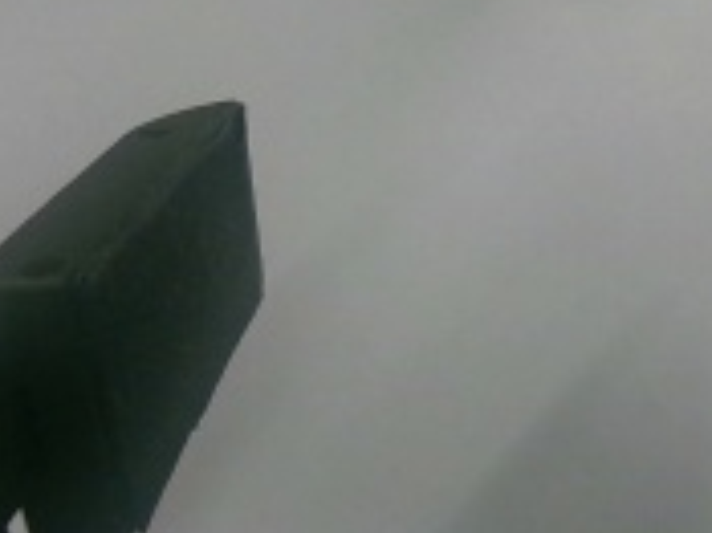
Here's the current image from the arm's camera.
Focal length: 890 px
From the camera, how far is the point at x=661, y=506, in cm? 12.5 cm
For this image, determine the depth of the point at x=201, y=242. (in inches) 3.7 in
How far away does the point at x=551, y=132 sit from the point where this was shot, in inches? 6.6 in
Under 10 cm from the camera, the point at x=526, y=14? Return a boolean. false
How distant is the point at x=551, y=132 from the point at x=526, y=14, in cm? 3.4 cm
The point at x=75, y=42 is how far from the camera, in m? 0.216 m
